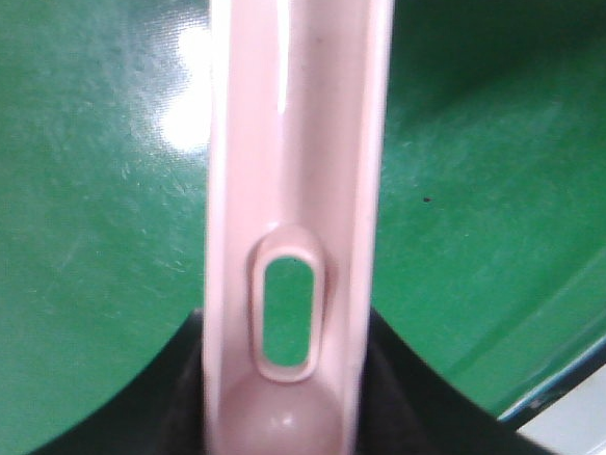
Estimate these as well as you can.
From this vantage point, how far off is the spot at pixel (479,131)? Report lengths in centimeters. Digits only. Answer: 18.4
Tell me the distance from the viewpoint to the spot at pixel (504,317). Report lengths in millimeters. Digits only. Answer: 229
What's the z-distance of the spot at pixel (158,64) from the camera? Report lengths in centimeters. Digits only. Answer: 18.5
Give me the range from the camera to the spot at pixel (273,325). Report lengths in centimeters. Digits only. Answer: 22.8
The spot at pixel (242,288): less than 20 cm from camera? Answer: Yes.
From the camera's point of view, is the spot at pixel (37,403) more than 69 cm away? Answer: No.
